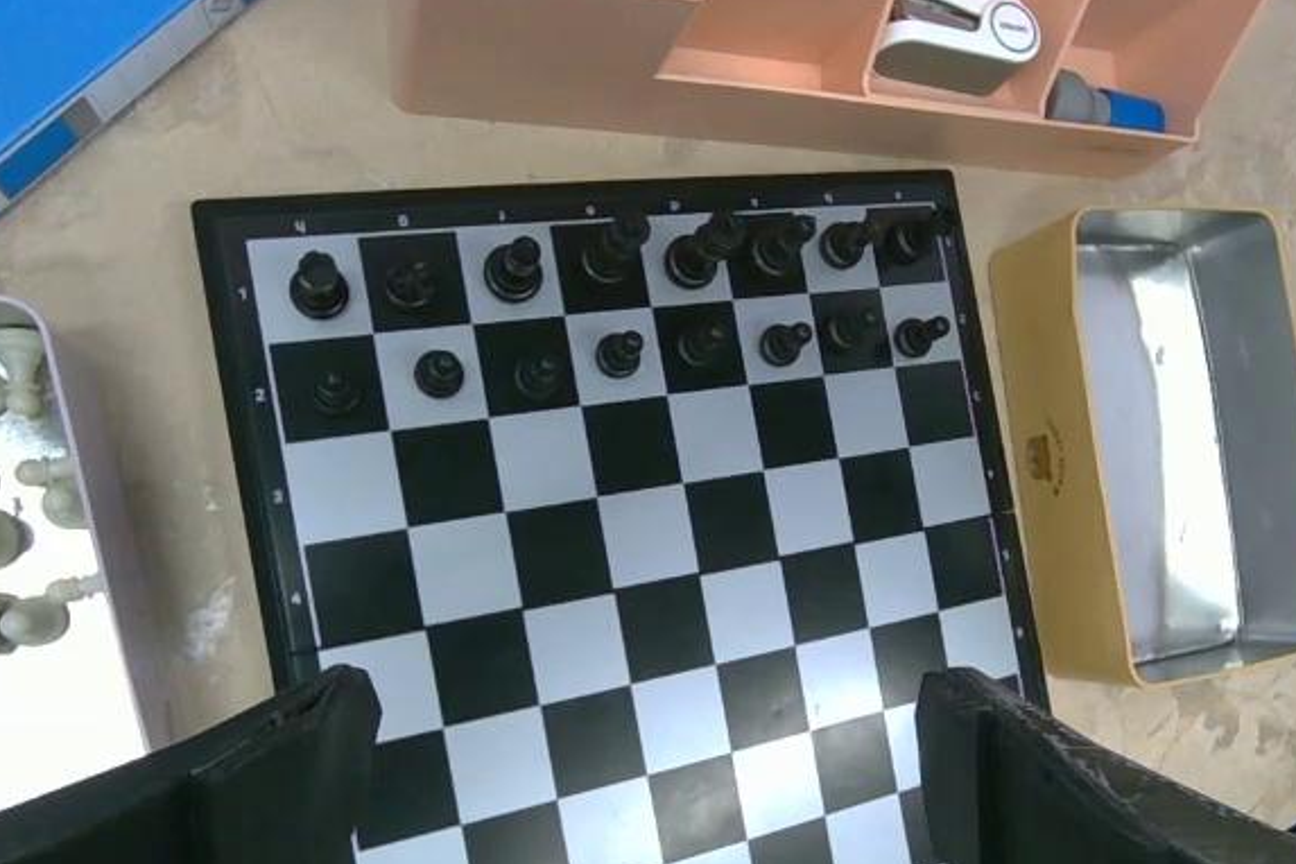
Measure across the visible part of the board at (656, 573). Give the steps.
True size ≈ 27.5 cm
Opposite edges: (270, 642), (1011, 510)
Apparent size = sqrt((1011 - 270)^2 + (642 - 510)^2) = 753 px
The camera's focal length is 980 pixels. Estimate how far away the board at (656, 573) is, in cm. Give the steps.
Distance = focal length * true size / apparent size = 980 * 27.5 / 753 = 35.8 cm
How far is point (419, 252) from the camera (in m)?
0.315
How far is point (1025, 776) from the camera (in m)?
0.108
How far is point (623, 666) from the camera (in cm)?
33.0
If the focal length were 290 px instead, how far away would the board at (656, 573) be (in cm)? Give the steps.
Distance = focal length * true size / apparent size = 290 * 27.5 / 753 = 10.6 cm
